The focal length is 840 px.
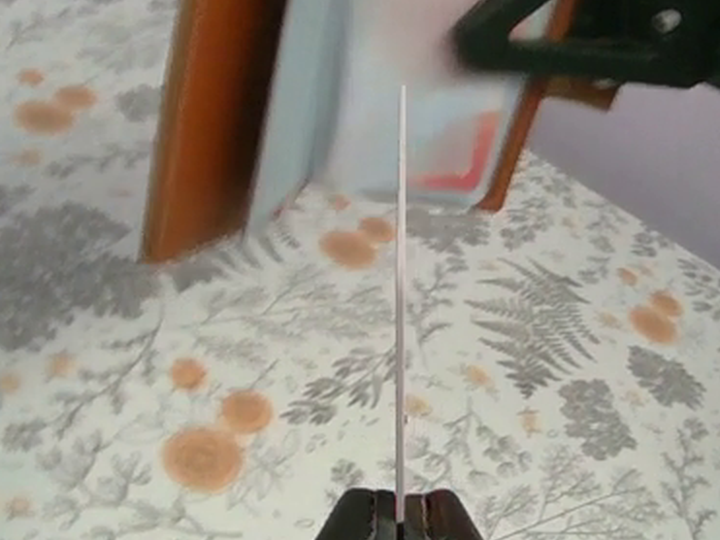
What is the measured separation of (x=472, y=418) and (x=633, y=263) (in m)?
0.283

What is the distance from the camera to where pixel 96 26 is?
2.387ft

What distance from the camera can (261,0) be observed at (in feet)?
0.646

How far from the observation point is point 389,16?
0.229 metres

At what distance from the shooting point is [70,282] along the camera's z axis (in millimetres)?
494

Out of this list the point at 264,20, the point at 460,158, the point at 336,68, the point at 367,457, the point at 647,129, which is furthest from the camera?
the point at 647,129

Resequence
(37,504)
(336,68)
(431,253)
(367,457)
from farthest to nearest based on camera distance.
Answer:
(431,253) > (367,457) > (37,504) > (336,68)

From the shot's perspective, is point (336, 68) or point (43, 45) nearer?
point (336, 68)

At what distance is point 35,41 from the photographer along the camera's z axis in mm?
677

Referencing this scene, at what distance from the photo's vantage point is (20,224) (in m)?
0.517

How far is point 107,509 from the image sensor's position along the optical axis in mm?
396

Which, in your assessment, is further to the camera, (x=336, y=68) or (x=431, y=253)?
(x=431, y=253)

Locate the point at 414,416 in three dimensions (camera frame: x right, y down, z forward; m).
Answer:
(0.033, 0.086, 0.501)

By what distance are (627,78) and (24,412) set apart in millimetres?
324

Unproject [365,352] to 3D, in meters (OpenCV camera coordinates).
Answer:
(0.004, 0.051, 0.530)

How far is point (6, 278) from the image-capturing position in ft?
1.577

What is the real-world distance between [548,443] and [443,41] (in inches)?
13.41

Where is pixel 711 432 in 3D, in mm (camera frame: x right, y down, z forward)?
(245, 113, 582)

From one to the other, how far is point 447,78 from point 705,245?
674mm

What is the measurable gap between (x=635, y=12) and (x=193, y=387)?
311mm

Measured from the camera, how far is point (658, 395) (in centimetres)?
59.2

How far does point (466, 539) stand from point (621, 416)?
51.8cm

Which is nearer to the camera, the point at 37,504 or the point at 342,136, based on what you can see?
the point at 342,136
